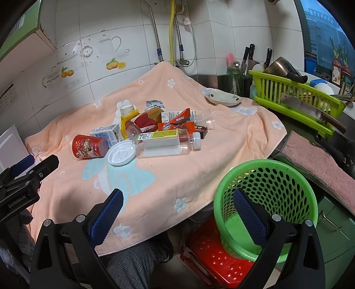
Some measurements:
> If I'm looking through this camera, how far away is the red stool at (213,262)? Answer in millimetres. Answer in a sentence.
Seen from the camera, the red stool at (213,262) lies at a depth of 330 millimetres.
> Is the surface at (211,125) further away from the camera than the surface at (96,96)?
No
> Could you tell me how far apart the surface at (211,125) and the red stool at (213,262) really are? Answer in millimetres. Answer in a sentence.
The actual distance between the surface at (211,125) and the red stool at (213,262) is close to 463 millimetres.
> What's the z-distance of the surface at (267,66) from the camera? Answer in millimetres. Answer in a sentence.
The camera is separated from the surface at (267,66) by 566 millimetres.
